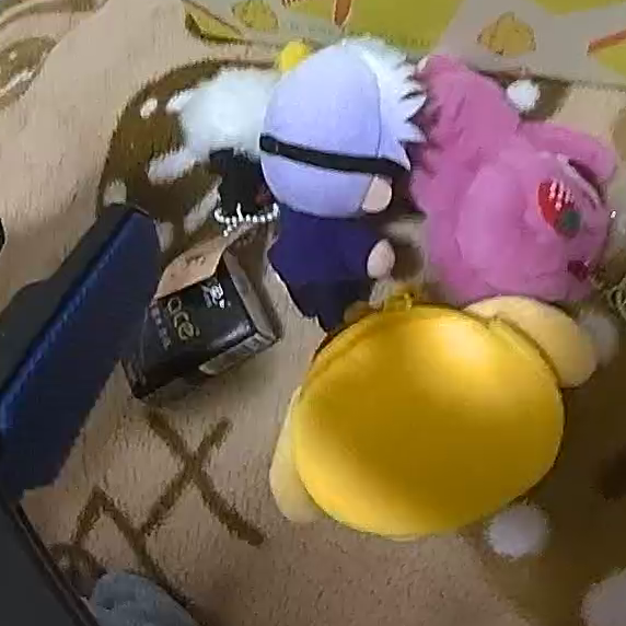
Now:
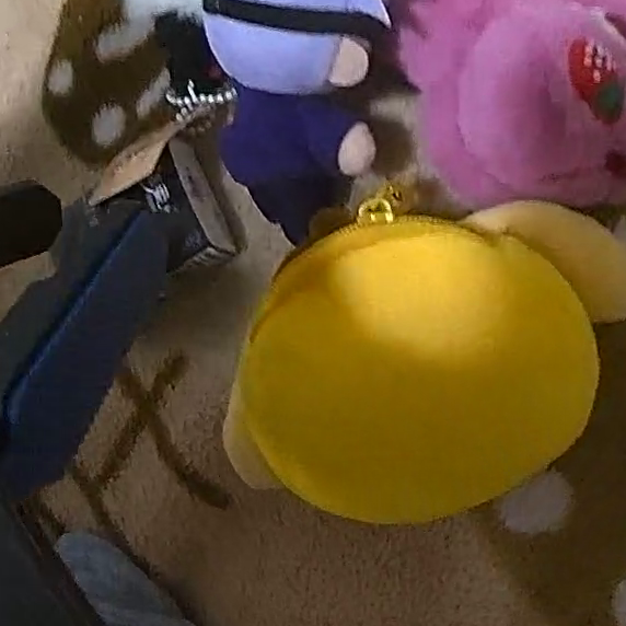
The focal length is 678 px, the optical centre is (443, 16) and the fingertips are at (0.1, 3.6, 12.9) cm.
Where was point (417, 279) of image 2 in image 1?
[429, 347]
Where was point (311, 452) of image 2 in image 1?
[341, 480]
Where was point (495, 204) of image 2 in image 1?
[484, 298]
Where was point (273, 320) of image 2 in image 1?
[316, 381]
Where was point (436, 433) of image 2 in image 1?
[441, 462]
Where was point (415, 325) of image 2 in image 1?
[427, 380]
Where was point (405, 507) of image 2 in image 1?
[415, 522]
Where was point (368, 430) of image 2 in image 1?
[389, 460]
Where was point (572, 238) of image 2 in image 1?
[544, 323]
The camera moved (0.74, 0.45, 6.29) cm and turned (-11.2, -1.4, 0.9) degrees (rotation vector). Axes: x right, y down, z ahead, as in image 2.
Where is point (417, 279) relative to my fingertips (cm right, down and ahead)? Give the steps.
In image 1: (429, 347)
Lens distortion: too large to triangulate
Depth by eye: about 14.1 cm
Right of the camera: about -0.6 cm
Down from the camera: about 5.8 cm
From the fingertips = (right, down, depth) - fingertips = (-0.6, 5.8, 14.1) - (0.1, 3.6, 12.9) = (-0.7, 2.2, 1.2) cm
Between the fingers? no
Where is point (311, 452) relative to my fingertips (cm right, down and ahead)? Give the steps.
In image 1: (341, 480)
Lens distortion: too large to triangulate
Depth by eye: about 13.2 cm
Right of the camera: about -3.1 cm
Down from the camera: about 10.2 cm
From the fingertips = (right, down, depth) - fingertips = (-3.1, 10.2, 13.2) - (0.1, 3.6, 12.9) = (-3.2, 6.6, 0.3) cm
Between the fingers? no
